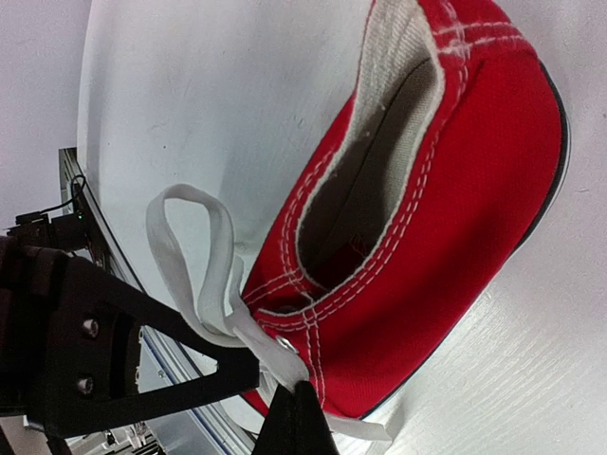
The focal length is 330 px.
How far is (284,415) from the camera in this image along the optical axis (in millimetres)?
73

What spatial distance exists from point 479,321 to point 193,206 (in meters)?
0.206

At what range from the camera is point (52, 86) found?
1.401 ft

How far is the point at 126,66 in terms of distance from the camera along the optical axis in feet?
0.960

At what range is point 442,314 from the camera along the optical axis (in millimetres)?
88

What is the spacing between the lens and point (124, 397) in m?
0.093

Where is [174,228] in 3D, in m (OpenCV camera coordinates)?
(-0.106, 0.001, 0.272)

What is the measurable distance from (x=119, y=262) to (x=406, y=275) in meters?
0.420

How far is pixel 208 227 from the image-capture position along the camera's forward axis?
23.3cm

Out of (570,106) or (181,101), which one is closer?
(570,106)

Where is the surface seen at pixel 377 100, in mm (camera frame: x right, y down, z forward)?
(16, -25, 60)

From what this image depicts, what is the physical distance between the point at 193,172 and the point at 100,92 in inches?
11.31

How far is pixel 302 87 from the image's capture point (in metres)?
0.149

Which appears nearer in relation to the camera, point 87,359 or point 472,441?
point 87,359

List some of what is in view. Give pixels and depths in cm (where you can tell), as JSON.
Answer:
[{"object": "shoe", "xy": [455, 190], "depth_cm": 6.8}, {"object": "lace", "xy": [275, 346]}]

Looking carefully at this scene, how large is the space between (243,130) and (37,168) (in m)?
0.586

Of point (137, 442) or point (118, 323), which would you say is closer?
point (118, 323)

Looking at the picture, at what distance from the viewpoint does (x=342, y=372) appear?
10.4 cm
